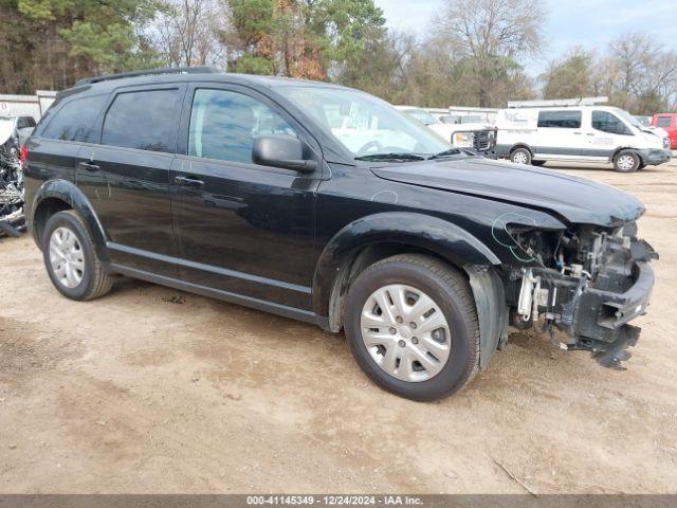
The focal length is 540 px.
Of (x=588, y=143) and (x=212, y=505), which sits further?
(x=588, y=143)

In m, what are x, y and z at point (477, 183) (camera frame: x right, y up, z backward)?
(0.76, 0.38, -2.97)

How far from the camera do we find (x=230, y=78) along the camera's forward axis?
3668mm

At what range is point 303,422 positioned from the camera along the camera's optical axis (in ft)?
9.55

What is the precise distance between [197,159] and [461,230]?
1905 millimetres

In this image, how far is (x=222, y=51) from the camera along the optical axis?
31.2 metres

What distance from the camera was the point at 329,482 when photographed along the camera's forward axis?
2.46 metres

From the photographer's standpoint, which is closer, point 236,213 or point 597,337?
point 597,337

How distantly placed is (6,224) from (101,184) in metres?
3.58

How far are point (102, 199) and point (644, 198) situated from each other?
1061 cm

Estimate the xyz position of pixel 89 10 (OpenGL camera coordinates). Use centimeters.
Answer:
(-1161, 1136, -2536)

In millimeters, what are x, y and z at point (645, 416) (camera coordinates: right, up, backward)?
(1699, -898, -3010)

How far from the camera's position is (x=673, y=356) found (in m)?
3.76

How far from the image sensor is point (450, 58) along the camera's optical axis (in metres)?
47.3

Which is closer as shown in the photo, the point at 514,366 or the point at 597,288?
the point at 597,288

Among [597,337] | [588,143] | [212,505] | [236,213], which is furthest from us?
[588,143]

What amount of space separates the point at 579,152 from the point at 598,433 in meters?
15.5

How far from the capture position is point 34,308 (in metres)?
4.56

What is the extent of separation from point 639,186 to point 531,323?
38.4 ft

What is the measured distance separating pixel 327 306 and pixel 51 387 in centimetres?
172

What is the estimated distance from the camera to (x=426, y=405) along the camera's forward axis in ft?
10.1

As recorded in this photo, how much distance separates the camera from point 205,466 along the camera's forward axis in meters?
2.55

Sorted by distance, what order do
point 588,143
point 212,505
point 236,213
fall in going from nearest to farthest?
point 212,505 → point 236,213 → point 588,143
